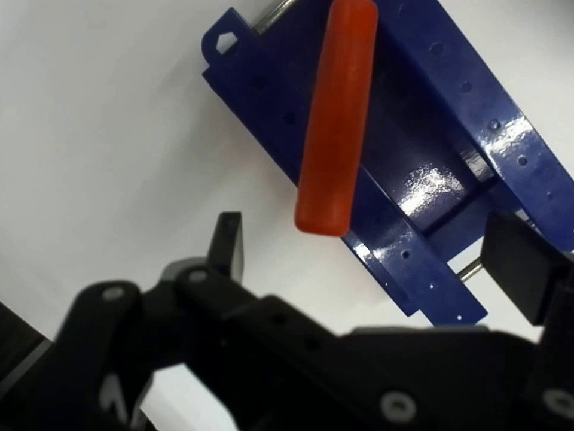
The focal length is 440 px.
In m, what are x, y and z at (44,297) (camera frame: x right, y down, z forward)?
(-0.168, 0.057, 0.308)

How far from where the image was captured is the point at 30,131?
0.293 m

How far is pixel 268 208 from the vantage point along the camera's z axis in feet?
0.925

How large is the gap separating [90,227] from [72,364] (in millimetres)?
235

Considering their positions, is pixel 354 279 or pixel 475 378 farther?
pixel 354 279

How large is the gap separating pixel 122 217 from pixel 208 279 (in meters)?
0.208

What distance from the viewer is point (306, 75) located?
252 millimetres

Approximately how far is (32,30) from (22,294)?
176 mm

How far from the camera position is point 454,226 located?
9.96 inches

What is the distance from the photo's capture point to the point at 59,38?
0.926 feet

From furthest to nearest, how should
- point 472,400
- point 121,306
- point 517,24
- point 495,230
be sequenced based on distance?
point 517,24, point 495,230, point 121,306, point 472,400

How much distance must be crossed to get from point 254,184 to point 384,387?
219 mm

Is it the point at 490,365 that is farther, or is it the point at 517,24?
the point at 517,24

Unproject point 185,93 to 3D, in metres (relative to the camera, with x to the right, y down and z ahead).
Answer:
(-0.064, -0.077, 0.277)

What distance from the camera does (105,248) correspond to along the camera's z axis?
29.8 cm

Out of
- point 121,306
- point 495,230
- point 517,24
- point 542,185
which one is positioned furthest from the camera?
point 517,24

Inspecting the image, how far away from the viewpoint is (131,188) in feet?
0.952

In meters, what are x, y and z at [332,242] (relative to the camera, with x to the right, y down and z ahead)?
(0.029, 0.017, 0.282)

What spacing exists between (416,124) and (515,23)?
0.268 feet

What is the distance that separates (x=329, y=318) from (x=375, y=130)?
0.126m

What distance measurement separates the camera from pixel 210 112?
10.89 inches

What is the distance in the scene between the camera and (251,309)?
90mm

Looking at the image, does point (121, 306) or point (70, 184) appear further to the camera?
point (70, 184)
